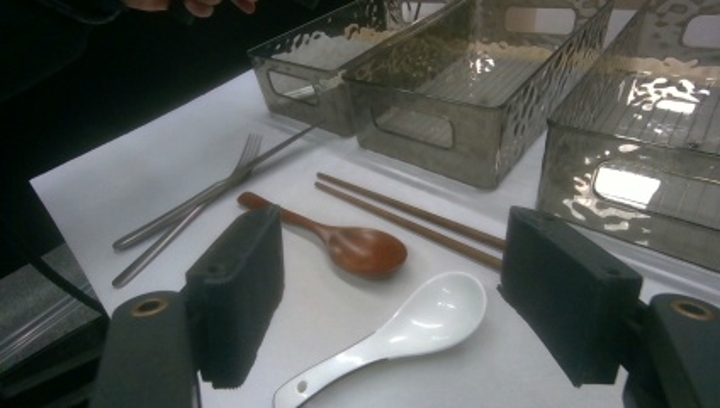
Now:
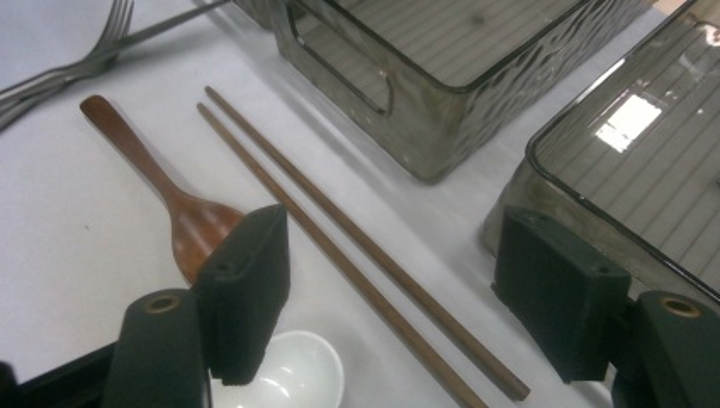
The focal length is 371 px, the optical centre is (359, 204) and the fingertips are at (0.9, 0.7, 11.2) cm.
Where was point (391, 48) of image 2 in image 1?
[450, 100]
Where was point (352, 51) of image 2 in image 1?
[421, 117]
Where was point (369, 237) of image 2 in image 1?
[462, 226]
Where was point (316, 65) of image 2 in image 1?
[393, 139]
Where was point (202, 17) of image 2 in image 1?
[299, 140]
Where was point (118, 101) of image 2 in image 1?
[260, 192]
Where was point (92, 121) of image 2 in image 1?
[248, 206]
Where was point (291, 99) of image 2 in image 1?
[376, 168]
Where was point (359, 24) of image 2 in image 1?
[426, 97]
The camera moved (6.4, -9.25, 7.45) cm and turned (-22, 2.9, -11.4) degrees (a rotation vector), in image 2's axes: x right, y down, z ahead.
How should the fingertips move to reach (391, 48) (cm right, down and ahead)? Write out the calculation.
Match in image 1: (450, 100)
Lens distortion: small
Corrected for the turn = (450, 100) rotated by (22, -2.9, 11.4) degrees = (484, -54)
Shift in y = -54 - 48 = -102 px
Pixels from centre = -54 - 204 = -258 px
Depth = (focal length * move down - pixels from centre * move ahead) / shift = (371 * (-9.25) - (-258) * 7.45) / (-102) = (-3431.75 - (-1922.1)) / (-102) = -1509.65 / (-102) = 14.8 cm
Right of the camera = (x - centre x) * depth / focal length = (391 - 359) * 14.8 / 371 = 1.3 cm
Down from the camera = (y - centre y) * depth / focal length = (48 - 204) * 14.8 / 371 = -6.2 cm
From the fingertips = (right, down, depth) - fingertips = (1.3, -6.2, 14.8) - (0.9, 0.7, 11.2) = (0.4, -6.9, 3.6) cm
Between the fingers? no
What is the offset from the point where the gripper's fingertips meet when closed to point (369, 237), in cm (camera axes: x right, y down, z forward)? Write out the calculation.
Match in image 1: (462, 226)
Lens distortion: small
Corrected for the turn = (462, 226) rotated by (22, -2.9, 11.4) degrees = (454, 100)
Shift in y = 100 - 237 = -137 px
Pixels from centre = 100 - 204 = -104 px
Depth = (focal length * move down - pixels from centre * move ahead) / shift = (371 * (-9.25) - (-104) * 7.45) / (-137) = (-3431.75 - (-774.8)) / (-137) = -2656.95 / (-137) = 19.4 cm
Right of the camera = (x - centre x) * depth / focal length = (369 - 359) * 19.4 / 371 = 0.5 cm
Down from the camera = (y - centre y) * depth / focal length = (237 - 204) * 19.4 / 371 = 1.7 cm
From the fingertips = (right, down, depth) - fingertips = (0.5, 1.7, 19.4) - (0.9, 0.7, 11.2) = (-0.4, 1.0, 8.2) cm
Between the fingers? no
